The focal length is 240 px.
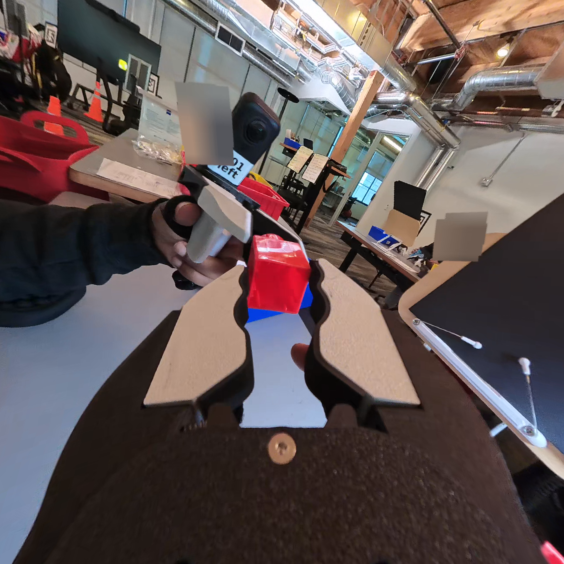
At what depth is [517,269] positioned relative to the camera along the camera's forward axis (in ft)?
1.277

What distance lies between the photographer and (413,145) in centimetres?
459.4

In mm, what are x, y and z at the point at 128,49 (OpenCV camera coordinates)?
(-2618, -3961, 4036)

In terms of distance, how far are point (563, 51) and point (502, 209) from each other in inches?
79.59

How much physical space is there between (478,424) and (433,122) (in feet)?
17.388

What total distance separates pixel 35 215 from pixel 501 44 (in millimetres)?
5171

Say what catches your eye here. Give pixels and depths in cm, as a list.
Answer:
- red block (276, 279): 12.8 cm
- grey counter (76, 344): 30.5 cm

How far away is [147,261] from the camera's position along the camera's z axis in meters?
0.295

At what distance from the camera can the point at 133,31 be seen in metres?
4.059

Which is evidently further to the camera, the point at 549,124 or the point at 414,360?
the point at 549,124

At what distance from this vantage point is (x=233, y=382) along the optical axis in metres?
0.068

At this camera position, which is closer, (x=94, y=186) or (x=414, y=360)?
(x=414, y=360)

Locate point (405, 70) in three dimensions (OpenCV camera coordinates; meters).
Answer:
(1.955, -3.358, 3.754)

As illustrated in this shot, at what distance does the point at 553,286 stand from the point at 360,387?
1.561ft

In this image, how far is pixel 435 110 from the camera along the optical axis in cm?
392.4

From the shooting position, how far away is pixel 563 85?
2.227m

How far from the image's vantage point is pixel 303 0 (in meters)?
2.774

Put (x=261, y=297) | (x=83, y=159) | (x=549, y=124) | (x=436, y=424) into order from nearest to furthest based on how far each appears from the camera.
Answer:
1. (x=436, y=424)
2. (x=261, y=297)
3. (x=83, y=159)
4. (x=549, y=124)
